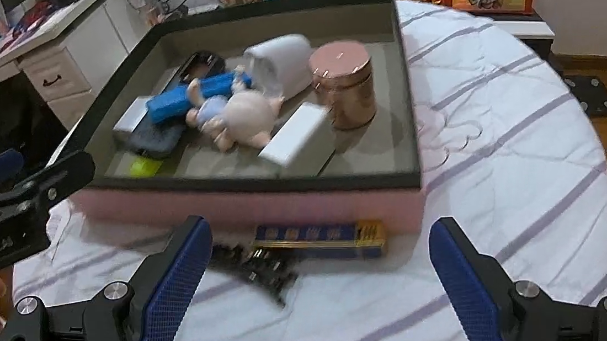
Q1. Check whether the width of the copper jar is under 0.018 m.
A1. no

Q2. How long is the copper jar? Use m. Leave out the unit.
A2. 0.068

